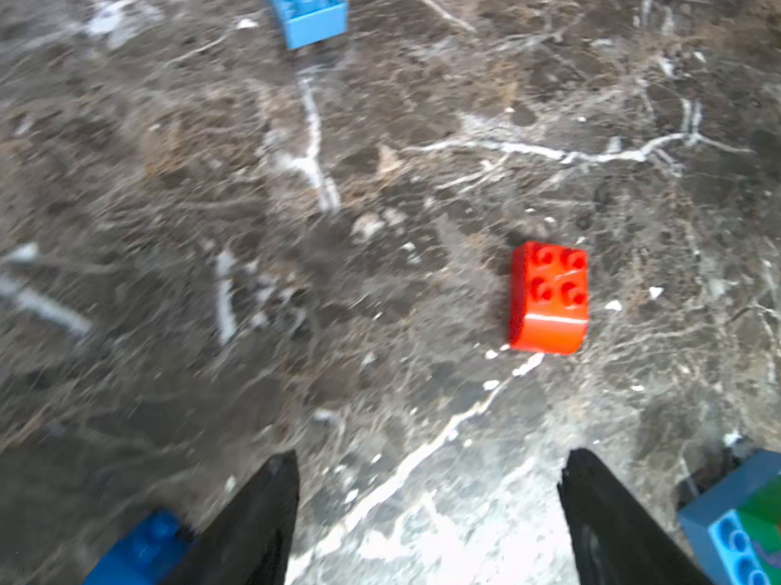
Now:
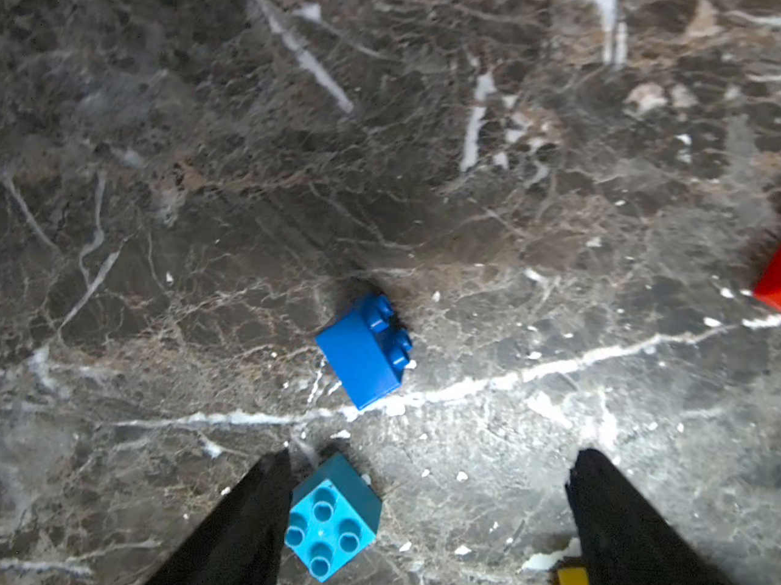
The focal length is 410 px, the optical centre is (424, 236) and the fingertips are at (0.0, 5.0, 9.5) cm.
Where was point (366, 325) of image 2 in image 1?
[128, 563]
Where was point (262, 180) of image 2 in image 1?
out of view
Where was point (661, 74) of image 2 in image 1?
[372, 205]
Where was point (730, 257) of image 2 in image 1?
[480, 324]
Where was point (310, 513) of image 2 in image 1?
out of view
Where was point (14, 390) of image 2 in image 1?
out of view
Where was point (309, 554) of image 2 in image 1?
out of view
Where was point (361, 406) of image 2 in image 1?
out of view
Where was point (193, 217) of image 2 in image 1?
out of view
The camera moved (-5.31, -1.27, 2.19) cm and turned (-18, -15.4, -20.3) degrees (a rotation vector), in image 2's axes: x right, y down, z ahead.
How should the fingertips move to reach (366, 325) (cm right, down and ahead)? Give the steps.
Same point in image 1: (128, 563)
Lens distortion: small
Without the rotation = (128, 563) rotated by (18, 15.4, 20.3) degrees = (247, 293)
Disparity in x = 247 - 366 = -119 px
Pixels from centre = 247 - 424 = -177 px
Depth = (focal length * move right - pixels from centre * move ahead) / disparity = (410 * (-5.31) - (-177) * 2.19) / (-119) = (-2177.1 - (-387.63)) / (-119) = -1789.47 / (-119) = 15.0 cm
Right of the camera ~ -2.1 cm
Down from the camera ~ 3.1 cm
Offset = (right, down, depth) - fingertips = (-2.1, 3.1, 15.0) - (0.0, 5.0, 9.5) = (-2.1, -1.9, 5.5) cm
Would closing now pinch that exact spot? no
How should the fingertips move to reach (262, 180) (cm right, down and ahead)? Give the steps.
Same point in image 1: out of view, so can't triangulate
Depth by eye ~ 17.9 cm
Right of the camera = (x - centre x) * depth / focal length = (262 - 424) * 17.9 / 410 = -7.1 cm
Down from the camera = (y - centre y) * depth / focal length = (180 - 236) * 17.9 / 410 = -2.4 cm
Offset = (right, down, depth) - fingertips = (-7.1, -2.4, 17.9) - (0.0, 5.0, 9.5) = (-7.1, -7.4, 8.4) cm
Would closing now pinch that exact spot? no
